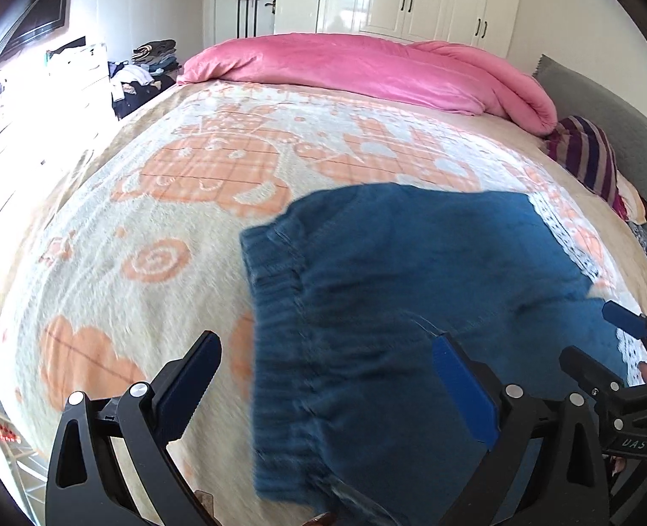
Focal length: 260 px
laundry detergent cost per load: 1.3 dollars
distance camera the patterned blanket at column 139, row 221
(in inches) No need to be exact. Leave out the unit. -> 9
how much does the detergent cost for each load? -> it costs 1.3 dollars per load.
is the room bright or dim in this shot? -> bright
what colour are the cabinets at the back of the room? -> white
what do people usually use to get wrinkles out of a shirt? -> an iron
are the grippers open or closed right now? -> open
